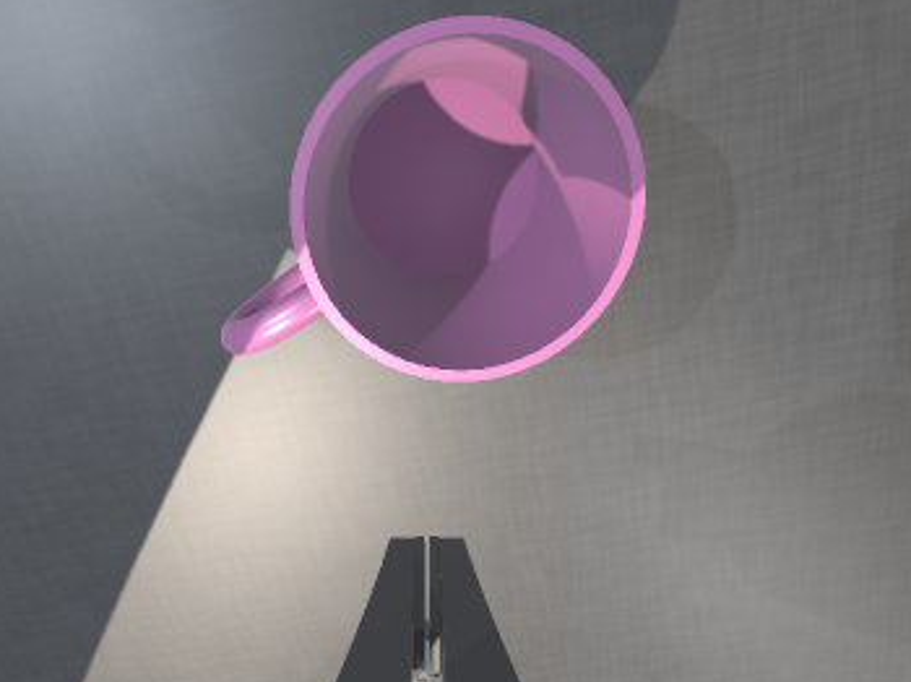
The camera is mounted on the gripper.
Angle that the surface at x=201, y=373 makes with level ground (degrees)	0°
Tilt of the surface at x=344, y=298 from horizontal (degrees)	87°
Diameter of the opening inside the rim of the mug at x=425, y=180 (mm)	75 mm
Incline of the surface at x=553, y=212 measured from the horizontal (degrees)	85°
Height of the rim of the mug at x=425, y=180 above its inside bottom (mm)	78 mm
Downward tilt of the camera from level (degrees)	69°
